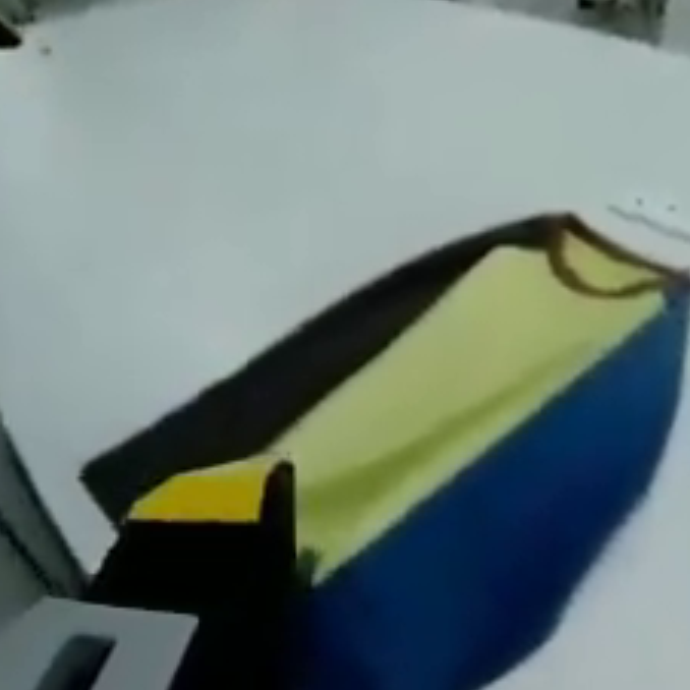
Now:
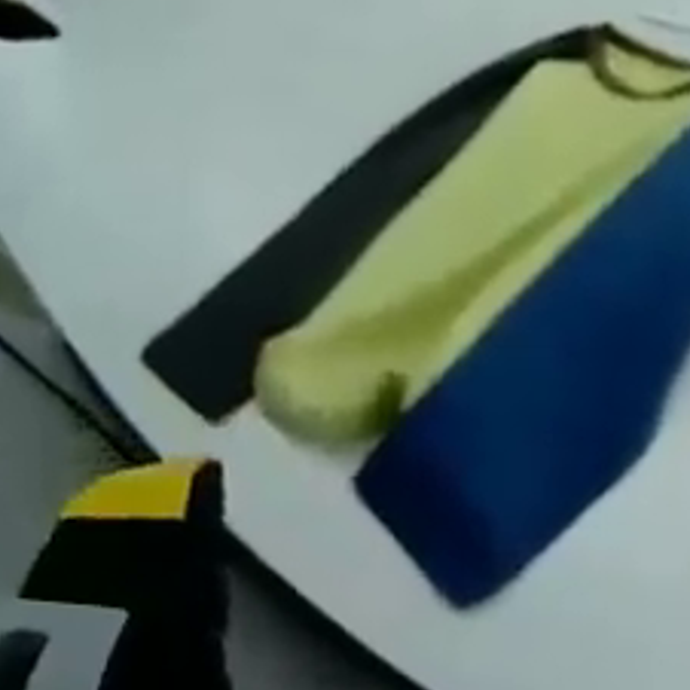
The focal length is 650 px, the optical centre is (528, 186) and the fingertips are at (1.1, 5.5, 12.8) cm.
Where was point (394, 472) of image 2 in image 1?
[301, 637]
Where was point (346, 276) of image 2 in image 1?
[280, 440]
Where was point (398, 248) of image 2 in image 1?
[331, 424]
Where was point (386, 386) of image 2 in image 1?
[302, 558]
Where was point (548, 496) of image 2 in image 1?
[448, 670]
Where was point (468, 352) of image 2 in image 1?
[384, 536]
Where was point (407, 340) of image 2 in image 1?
[329, 514]
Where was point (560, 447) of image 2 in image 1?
[466, 626]
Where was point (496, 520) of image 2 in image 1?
[395, 687]
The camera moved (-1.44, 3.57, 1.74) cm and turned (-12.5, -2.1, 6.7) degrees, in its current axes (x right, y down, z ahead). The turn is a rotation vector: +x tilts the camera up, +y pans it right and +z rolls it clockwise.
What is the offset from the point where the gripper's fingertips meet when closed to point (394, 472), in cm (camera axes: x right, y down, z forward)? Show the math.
Same point in image 1: (301, 637)
Lens distortion: too large to triangulate
Depth by eye ≈ 27.6 cm
Right of the camera ≈ -6.2 cm
Down from the camera ≈ 13.3 cm
From the fingertips = (right, down, depth) - fingertips = (-6.2, 13.3, 27.6) - (1.1, 5.5, 12.8) = (-7.3, 7.8, 14.8) cm
Would closing now pinch that exact spot? no
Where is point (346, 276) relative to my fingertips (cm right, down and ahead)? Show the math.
Same point in image 1: (280, 440)
Lens distortion: too large to triangulate
Depth by eye ≈ 36.1 cm
Right of the camera ≈ -10.5 cm
Down from the camera ≈ 5.2 cm
From the fingertips = (right, down, depth) - fingertips = (-10.5, 5.2, 36.1) - (1.1, 5.5, 12.8) = (-11.6, -0.3, 23.3) cm
Would closing now pinch that exact spot? no
